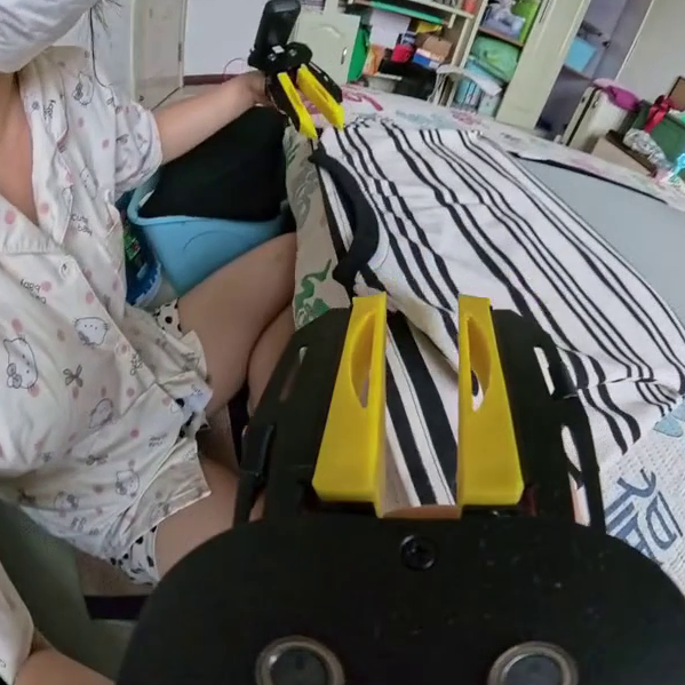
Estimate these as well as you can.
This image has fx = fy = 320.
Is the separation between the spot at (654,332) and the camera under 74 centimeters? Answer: yes
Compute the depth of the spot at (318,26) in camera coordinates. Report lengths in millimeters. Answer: 2094 millimeters
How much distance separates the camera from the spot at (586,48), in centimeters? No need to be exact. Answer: 192 centimeters
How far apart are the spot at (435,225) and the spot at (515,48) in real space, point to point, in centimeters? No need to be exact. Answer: 364 centimeters
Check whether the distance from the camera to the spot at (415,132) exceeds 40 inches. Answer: no
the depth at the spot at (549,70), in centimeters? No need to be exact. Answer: 219 centimeters
